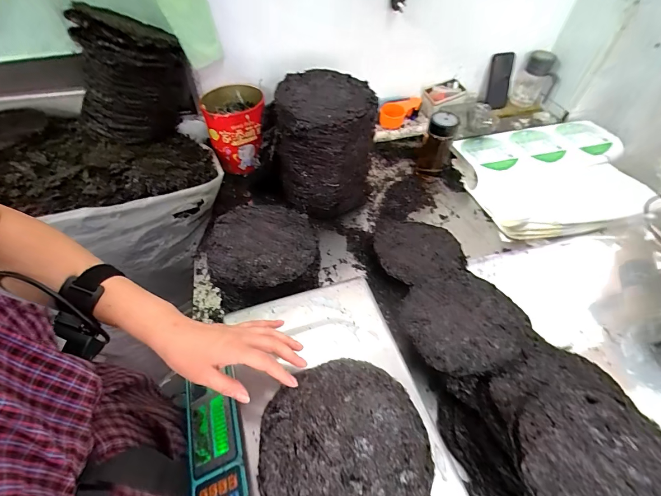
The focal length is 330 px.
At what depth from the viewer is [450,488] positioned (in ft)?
1.210

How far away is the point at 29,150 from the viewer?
0.767m

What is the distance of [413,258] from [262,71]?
664mm

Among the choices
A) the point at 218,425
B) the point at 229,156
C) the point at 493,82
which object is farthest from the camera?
the point at 493,82

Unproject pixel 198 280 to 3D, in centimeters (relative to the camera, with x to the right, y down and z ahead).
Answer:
(-29.8, 7.3, 73.9)

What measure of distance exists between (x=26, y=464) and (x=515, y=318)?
637 mm

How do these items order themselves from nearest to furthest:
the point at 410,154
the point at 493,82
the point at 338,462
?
the point at 338,462 < the point at 410,154 < the point at 493,82

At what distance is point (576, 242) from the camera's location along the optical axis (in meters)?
0.844

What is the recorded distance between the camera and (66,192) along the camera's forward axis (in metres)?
0.673

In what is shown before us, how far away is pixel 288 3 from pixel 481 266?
0.673 meters

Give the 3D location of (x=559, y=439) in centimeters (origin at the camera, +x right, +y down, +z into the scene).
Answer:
(30.3, 25.3, 42.9)

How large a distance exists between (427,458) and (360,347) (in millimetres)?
152

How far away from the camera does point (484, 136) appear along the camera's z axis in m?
0.999

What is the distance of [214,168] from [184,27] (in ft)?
1.013

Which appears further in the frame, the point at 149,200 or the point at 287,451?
the point at 149,200

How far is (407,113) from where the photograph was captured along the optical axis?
3.495 ft

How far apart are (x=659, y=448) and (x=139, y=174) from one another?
3.300 ft

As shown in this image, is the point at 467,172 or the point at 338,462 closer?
the point at 338,462

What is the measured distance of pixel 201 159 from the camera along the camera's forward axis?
845 millimetres

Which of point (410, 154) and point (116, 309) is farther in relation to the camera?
point (410, 154)

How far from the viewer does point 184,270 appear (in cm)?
75.3

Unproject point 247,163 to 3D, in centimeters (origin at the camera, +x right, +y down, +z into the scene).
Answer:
(-23.1, -23.5, 90.7)

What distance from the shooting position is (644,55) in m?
1.033
